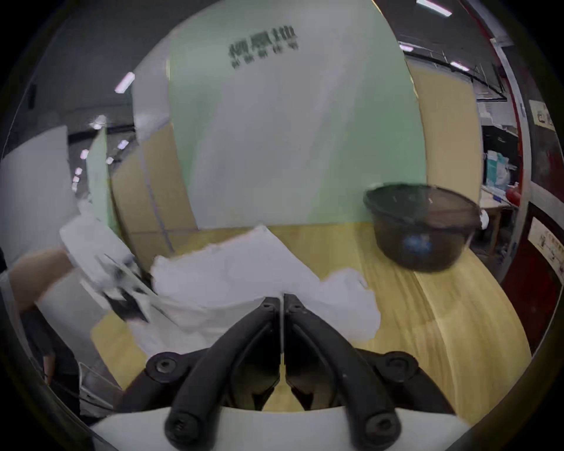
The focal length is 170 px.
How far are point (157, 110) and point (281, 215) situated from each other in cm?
101.3

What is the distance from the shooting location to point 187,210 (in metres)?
0.877

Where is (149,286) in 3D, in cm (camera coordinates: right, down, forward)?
(-21.8, 9.9, 20.7)

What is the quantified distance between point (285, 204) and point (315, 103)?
422mm

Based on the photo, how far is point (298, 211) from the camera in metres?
0.691

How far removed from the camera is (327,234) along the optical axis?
0.605m

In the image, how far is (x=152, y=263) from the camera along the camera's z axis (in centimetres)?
134.5

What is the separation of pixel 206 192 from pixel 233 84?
0.538 meters

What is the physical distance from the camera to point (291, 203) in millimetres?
686

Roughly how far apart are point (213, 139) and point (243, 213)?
1.248ft

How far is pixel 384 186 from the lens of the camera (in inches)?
20.29

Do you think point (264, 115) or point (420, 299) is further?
point (264, 115)

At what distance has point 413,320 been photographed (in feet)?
0.731

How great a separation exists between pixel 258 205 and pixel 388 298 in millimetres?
603

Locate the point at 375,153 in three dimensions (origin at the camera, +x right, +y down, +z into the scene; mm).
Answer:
(342, -263, 512)

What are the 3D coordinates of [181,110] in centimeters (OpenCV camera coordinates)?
(-52.9, -60.6, 63.2)

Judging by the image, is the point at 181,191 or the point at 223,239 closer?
the point at 223,239

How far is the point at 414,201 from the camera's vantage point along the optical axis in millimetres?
490

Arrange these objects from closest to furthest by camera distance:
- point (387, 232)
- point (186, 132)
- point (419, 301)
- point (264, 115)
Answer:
point (419, 301), point (387, 232), point (264, 115), point (186, 132)

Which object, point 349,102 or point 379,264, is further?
point 349,102

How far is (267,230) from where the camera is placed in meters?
0.705

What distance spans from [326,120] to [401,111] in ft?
0.977

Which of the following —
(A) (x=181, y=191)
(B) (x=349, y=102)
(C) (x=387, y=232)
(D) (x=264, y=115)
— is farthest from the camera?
(A) (x=181, y=191)
